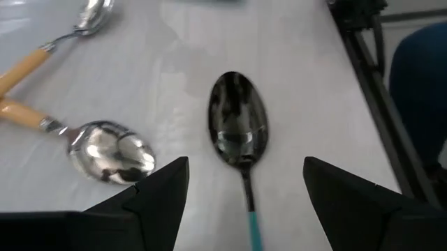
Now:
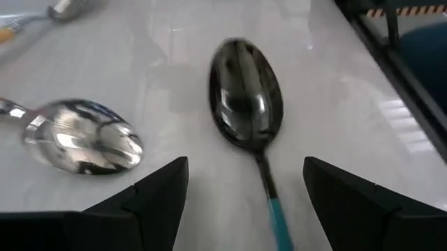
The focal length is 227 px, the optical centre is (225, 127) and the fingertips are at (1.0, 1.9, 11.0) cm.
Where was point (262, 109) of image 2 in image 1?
[248, 139]
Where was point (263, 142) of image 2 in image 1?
[248, 163]
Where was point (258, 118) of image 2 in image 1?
[245, 146]
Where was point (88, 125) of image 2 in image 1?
[110, 139]
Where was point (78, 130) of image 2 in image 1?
[103, 144]
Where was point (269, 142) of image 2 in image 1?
[254, 162]
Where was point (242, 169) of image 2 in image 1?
[230, 183]
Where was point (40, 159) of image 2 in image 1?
[79, 168]
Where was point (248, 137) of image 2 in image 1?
[235, 160]
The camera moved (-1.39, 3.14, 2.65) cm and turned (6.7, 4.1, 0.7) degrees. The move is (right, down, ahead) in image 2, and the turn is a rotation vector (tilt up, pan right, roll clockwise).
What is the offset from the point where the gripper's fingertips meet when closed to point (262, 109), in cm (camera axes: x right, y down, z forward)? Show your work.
In image 1: (248, 139)
Lens distortion: small
Corrected for the turn = (248, 139) rotated by (-6.7, -4.1, -0.7) degrees = (232, 166)
Disparity in y = 166 − 109 = 57 px
Pixels from centre = 166 − 127 = 39 px
Depth = (focal length × move down − pixels from centre × move ahead) / disparity = (227 × 3.14 − 39 × 2.65) / 57 = (712.78 − 103.35) / 57 = 609.43 / 57 = 10.7 cm
Right of the camera = (x − centre x) × depth / focal length = (262 − 225) × 10.7 / 227 = 1.7 cm
Down from the camera = (y − centre y) × depth / focal length = (109 − 127) × 10.7 / 227 = -0.8 cm
Offset = (right, down, depth) − fingertips = (1.7, -0.8, 10.7) − (1.0, 1.9, 11.0) = (0.7, -2.7, -0.3) cm
Would closing now pinch that exact spot? no
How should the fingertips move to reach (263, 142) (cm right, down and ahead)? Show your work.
In image 1: (248, 163)
Lens distortion: small
Corrected for the turn = (248, 163) rotated by (-6.7, -4.1, -0.7) degrees = (233, 190)
Disparity in y = 190 − 142 = 48 px
Pixels from centre = 190 − 127 = 63 px
Depth = (focal length × move down − pixels from centre × move ahead) / disparity = (227 × 3.14 − 63 × 2.65) / 48 = (712.78 − 166.95) / 48 = 545.83 / 48 = 11.4 cm
Right of the camera = (x − centre x) × depth / focal length = (263 − 225) × 11.4 / 227 = 1.9 cm
Down from the camera = (y − centre y) × depth / focal length = (142 − 127) × 11.4 / 227 = 0.8 cm
Offset = (right, down, depth) − fingertips = (1.9, 0.8, 11.4) − (1.0, 1.9, 11.0) = (0.9, -1.1, 0.4) cm
Would closing now pinch that exact spot? maybe
